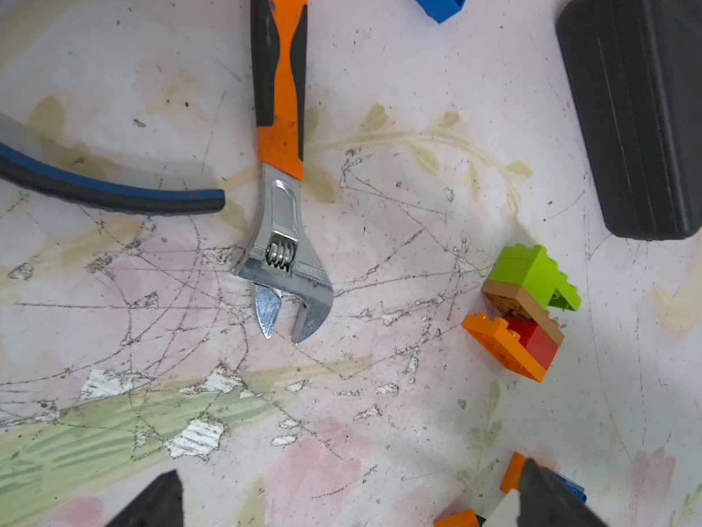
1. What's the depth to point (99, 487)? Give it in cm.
18.1cm
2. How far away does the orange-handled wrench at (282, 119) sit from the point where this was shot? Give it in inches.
7.6in
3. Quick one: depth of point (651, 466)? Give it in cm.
43.0cm
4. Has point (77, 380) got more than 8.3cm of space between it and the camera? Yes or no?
yes
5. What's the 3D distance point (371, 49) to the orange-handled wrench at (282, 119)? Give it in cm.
7.6cm
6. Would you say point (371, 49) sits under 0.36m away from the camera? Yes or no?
yes
